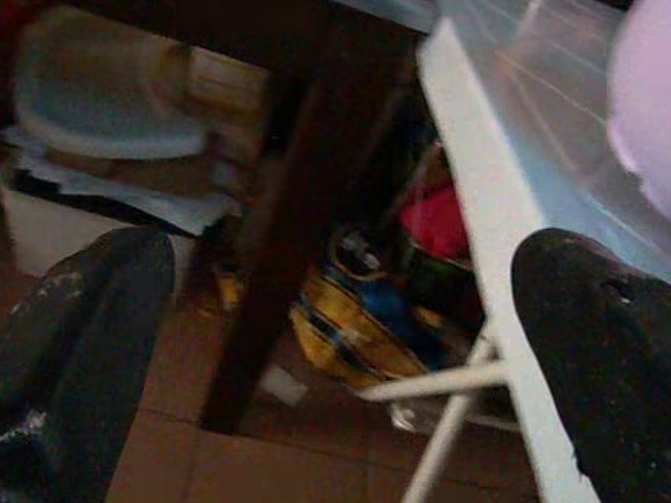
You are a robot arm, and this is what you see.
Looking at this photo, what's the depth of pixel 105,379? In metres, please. Approximately 0.071 metres.
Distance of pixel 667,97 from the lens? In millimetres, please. It's roughly 190 millimetres from the lens.
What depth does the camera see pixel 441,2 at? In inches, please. Around 16.4 inches.
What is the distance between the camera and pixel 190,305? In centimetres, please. Roughly 102.0 centimetres from the viewpoint.
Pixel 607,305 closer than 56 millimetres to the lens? no
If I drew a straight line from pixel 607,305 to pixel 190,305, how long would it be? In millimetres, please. Somewhere around 999 millimetres.
